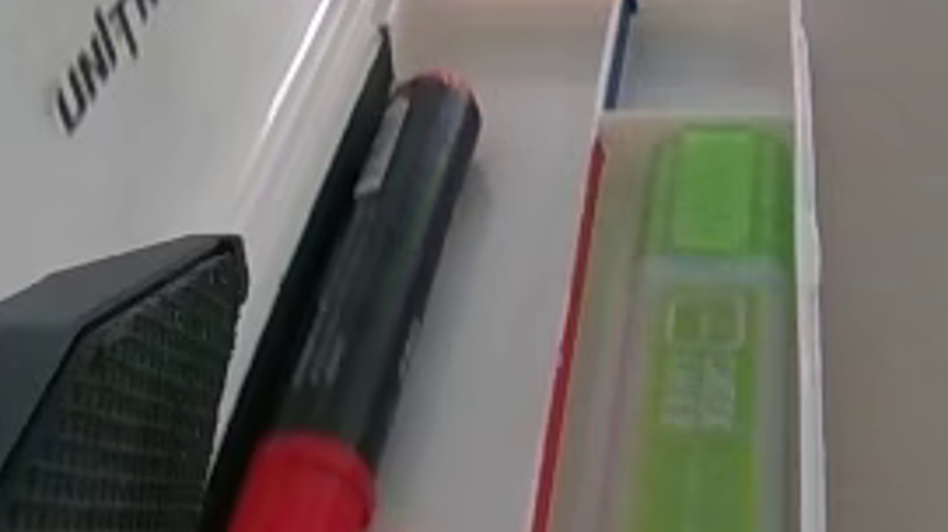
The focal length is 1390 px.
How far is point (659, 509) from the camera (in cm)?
18.3
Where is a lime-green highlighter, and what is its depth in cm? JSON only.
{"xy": [701, 512], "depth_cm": 18.1}
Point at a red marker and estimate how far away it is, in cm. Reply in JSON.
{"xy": [306, 512], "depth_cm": 18.0}
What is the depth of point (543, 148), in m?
0.266
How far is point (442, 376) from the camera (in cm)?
22.4
